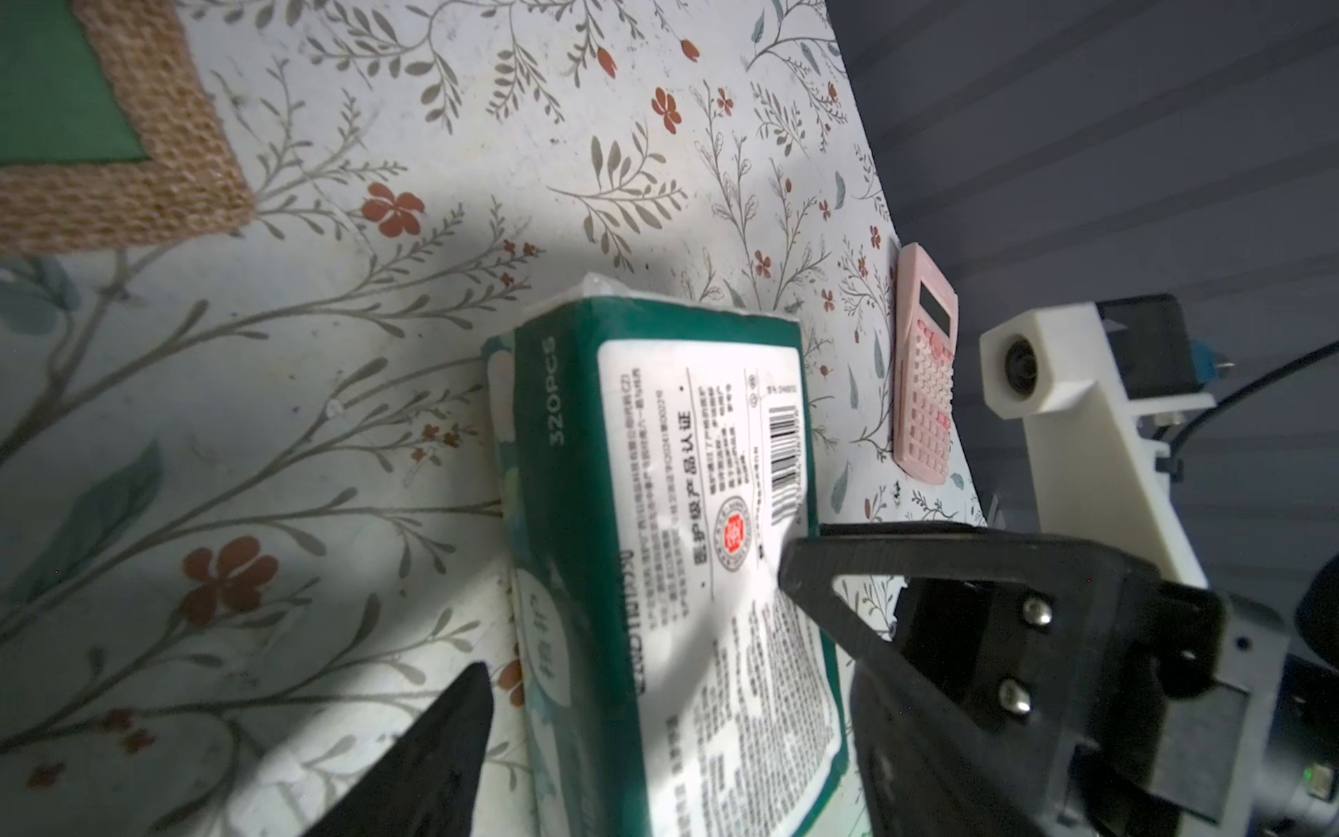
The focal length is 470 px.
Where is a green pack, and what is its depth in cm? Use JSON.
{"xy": [648, 393], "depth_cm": 10.0}
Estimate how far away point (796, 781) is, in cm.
13.5
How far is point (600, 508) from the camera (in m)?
0.093
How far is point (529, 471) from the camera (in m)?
0.107
